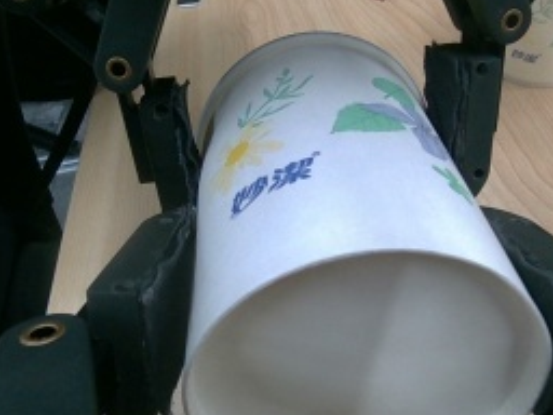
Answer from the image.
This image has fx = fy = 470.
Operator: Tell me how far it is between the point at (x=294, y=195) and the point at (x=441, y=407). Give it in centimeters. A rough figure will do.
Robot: roughly 4 centimeters
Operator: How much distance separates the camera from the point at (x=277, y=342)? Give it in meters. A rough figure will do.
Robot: The point at (x=277, y=342) sits about 0.07 meters away.
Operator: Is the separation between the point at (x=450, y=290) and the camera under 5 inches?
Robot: Yep.
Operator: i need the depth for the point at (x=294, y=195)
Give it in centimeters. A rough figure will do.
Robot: The camera is 7 centimeters from the point at (x=294, y=195).
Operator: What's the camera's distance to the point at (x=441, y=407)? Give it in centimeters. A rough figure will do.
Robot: Around 7 centimeters.
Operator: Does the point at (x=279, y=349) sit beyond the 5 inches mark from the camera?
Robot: Nope.
